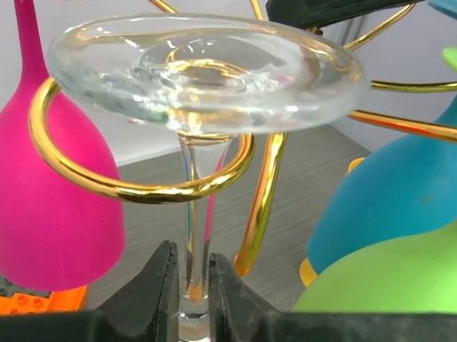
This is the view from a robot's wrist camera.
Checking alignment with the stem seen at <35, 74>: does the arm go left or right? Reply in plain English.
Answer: Left, as far as I can tell.
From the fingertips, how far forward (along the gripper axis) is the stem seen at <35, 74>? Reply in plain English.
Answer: About 8.2 centimeters, forward only.
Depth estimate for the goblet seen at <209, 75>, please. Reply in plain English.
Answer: About 8.5 centimeters.
